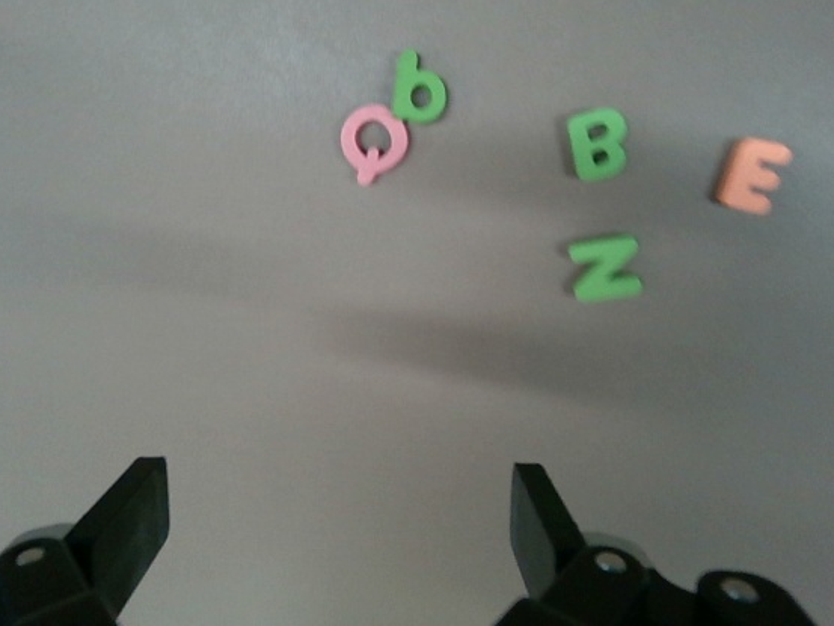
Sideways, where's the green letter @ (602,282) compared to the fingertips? Right by 12 centimetres.
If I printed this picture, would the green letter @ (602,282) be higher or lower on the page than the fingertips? Higher.
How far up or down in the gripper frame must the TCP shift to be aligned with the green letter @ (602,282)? Up by 4 centimetres.
